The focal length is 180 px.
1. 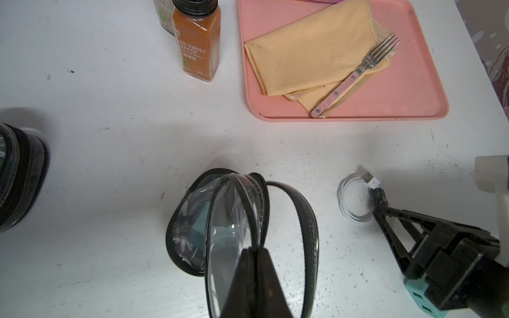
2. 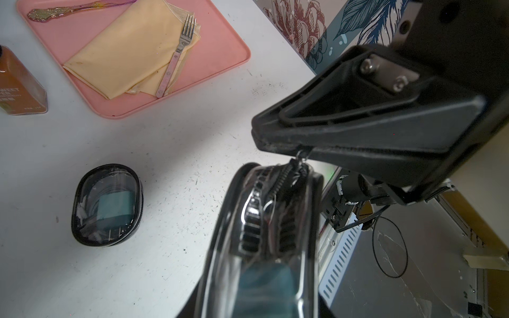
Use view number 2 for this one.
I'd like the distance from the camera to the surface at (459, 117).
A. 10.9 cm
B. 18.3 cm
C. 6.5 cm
C.
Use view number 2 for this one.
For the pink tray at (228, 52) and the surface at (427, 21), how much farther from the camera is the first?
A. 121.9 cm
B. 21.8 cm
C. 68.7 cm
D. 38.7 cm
D.
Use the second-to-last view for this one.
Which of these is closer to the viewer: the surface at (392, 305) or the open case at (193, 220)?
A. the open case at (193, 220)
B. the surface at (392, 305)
A.
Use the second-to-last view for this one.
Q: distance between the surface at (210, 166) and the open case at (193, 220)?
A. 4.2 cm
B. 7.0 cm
B.
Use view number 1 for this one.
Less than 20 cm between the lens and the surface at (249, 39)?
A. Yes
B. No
B.
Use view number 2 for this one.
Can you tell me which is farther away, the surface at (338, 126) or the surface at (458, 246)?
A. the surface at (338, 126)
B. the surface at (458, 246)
B.
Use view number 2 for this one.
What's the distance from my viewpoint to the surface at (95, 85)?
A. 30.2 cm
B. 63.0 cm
A.
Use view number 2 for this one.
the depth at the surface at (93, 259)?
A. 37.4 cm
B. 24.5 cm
B.
